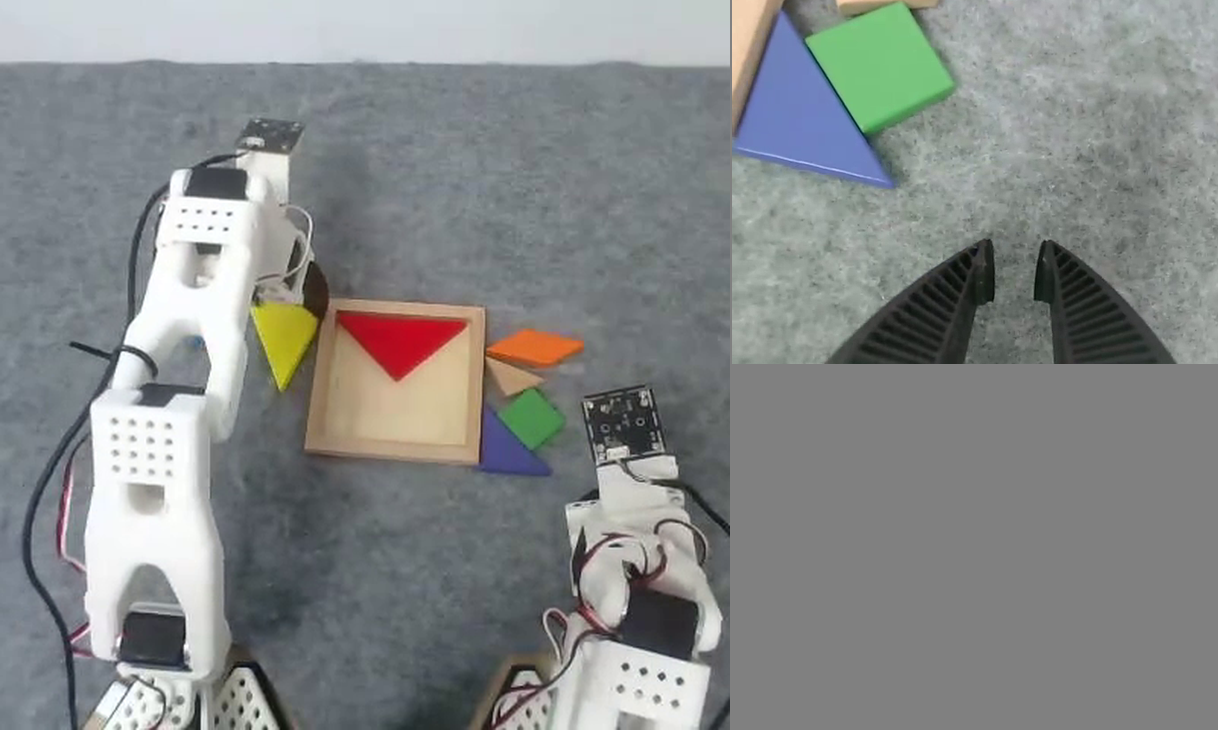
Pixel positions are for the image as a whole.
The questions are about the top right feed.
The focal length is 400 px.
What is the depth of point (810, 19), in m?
0.141
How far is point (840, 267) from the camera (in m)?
0.133
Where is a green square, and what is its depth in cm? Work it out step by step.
Pixel: (879, 65)
Edges: (853, 18), (913, 114)
Size in pixels = √((913 − 853)² + (114 − 18)²) = 113 px
Actual size ≈ 3.8 cm
Depth = focal length × actual size / size in pixels = 400 × 3.8 / 113 = 13.5 cm
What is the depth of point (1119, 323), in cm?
9.0
